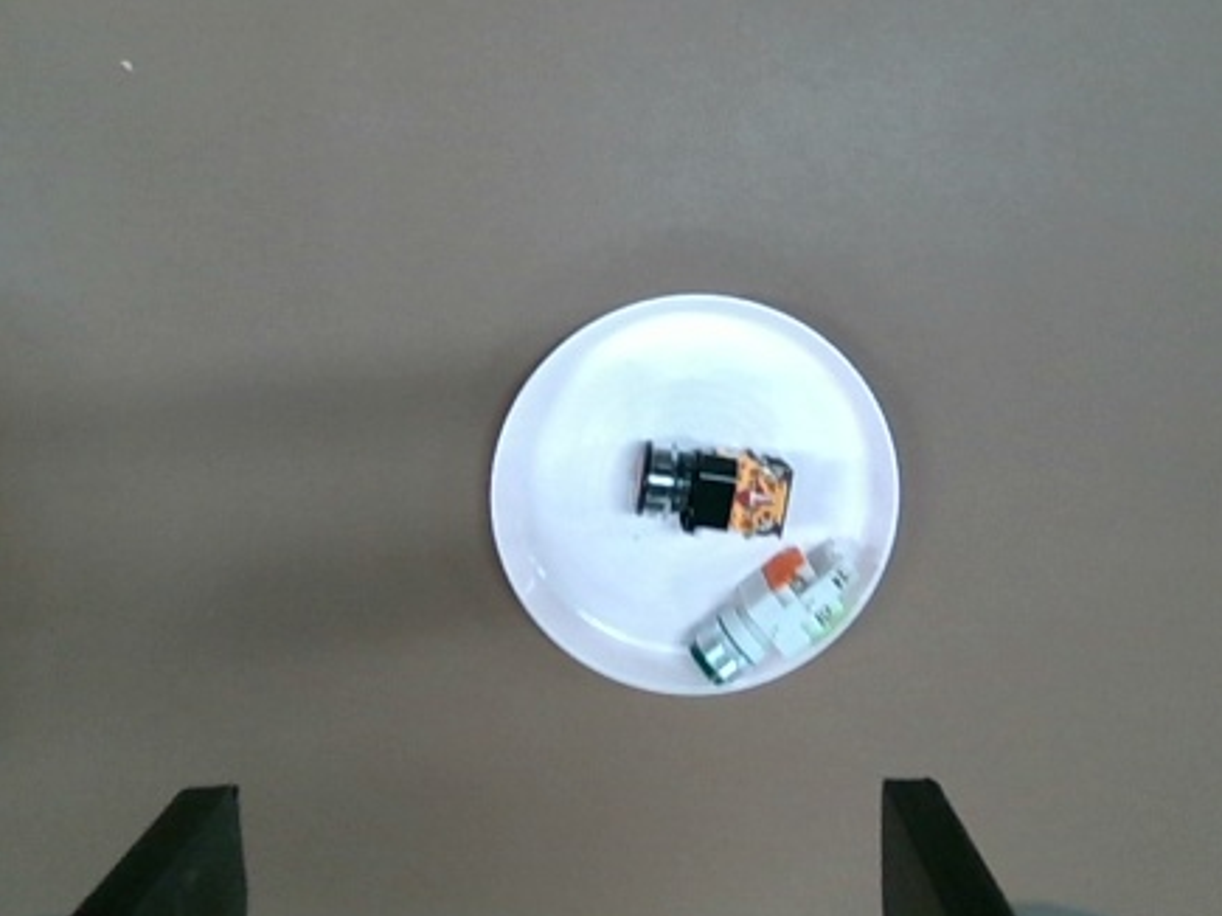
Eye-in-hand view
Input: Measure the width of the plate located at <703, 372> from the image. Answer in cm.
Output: 18.7 cm
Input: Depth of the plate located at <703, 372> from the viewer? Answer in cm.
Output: 50.2 cm
